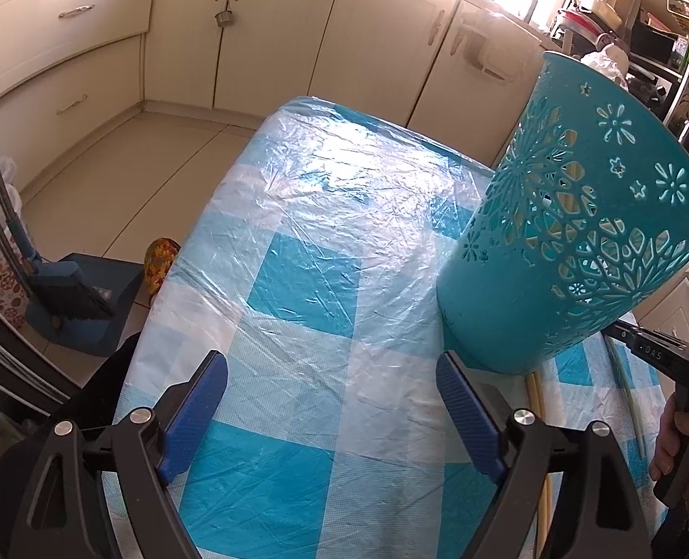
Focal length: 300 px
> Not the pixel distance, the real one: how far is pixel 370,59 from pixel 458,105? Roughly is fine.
It's about 13 inches.
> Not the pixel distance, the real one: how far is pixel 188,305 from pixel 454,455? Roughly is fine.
It's about 6 inches.
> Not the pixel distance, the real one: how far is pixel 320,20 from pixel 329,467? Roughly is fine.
It's about 43 inches.
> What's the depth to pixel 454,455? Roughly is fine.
Depth: 5 inches.
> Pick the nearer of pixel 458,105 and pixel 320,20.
Pixel 320,20, it seems.
